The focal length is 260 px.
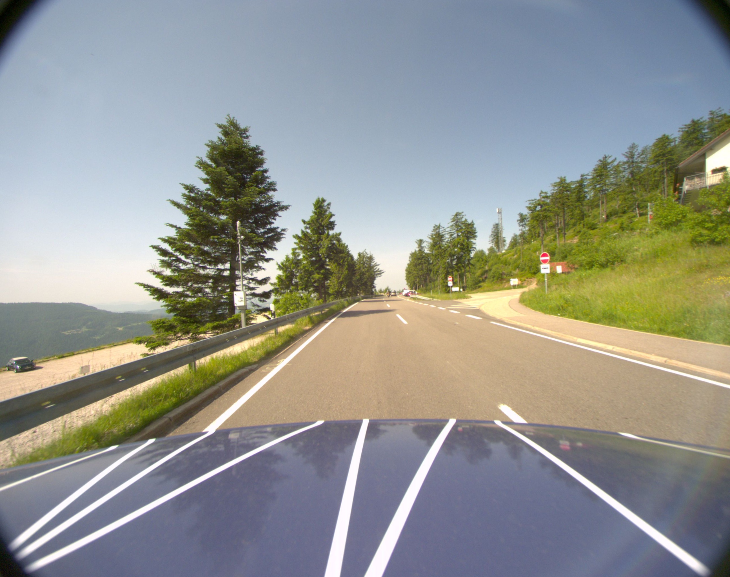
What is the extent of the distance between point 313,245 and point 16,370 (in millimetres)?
40253

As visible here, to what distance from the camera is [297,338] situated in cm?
909

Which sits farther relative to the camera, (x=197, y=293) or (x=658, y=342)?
(x=197, y=293)

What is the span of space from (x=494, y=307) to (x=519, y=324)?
26.0 feet

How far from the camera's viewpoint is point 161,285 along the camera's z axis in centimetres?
1196

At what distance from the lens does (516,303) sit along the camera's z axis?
20.0m

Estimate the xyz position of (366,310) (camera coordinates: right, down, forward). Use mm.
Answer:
(16, 1521, 20000)

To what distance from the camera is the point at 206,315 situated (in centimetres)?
1312

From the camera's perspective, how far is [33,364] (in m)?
32.2

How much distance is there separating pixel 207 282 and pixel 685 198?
4074 cm

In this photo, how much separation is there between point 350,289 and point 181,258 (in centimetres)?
4870

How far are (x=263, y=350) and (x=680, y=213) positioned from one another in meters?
30.5

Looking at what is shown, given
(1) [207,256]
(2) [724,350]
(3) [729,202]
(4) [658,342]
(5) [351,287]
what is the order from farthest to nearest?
(5) [351,287] > (3) [729,202] > (1) [207,256] > (4) [658,342] > (2) [724,350]

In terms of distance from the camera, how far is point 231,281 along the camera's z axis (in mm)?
14275

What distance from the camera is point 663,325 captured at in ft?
23.1

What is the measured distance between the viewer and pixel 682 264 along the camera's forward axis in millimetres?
13096

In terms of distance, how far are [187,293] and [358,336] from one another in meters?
10.1

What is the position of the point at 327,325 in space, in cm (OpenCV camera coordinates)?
(-189, 166, 1236)

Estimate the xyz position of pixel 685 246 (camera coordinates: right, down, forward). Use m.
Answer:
(19.73, -2.76, 15.85)

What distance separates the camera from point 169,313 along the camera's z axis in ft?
38.3

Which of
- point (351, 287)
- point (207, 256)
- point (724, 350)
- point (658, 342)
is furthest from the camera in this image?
point (351, 287)

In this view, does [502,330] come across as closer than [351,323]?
Yes

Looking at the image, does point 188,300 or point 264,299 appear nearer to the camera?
point 188,300
